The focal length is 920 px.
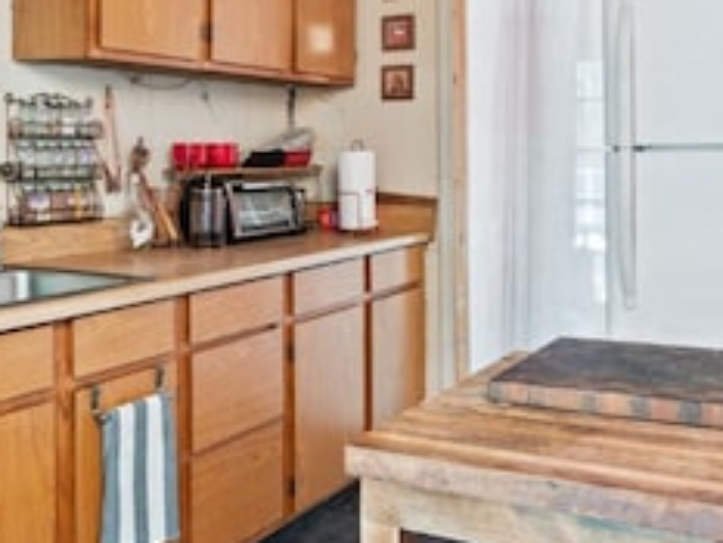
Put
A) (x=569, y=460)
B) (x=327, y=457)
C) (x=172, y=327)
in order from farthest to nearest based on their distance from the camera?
1. (x=327, y=457)
2. (x=172, y=327)
3. (x=569, y=460)

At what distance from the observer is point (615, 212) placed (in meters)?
2.52

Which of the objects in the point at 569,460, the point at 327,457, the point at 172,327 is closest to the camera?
the point at 569,460

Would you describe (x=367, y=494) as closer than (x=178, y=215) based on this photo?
Yes

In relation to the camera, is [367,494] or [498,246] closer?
[367,494]

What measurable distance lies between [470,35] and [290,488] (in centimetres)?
177

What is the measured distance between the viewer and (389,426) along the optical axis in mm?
1255

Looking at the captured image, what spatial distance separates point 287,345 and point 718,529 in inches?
76.9

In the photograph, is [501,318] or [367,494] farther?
[501,318]

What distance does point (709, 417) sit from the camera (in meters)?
1.23

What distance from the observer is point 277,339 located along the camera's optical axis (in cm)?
280

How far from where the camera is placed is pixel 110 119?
117 inches

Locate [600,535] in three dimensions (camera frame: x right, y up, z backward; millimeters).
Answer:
(276, -300, -1078)

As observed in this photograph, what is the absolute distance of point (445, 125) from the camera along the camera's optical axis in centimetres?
354

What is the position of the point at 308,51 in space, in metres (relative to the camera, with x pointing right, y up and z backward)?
(-0.20, 0.84, -3.41)

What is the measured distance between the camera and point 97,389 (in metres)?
2.18

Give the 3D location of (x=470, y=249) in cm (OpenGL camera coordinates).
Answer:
(42, 9, -354)

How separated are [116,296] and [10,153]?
749 mm

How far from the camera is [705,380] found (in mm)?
1366

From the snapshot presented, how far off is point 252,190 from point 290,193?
0.71 feet

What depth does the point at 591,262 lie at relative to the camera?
10.7ft

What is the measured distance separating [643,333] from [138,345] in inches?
52.4

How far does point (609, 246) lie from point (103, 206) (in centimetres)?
159
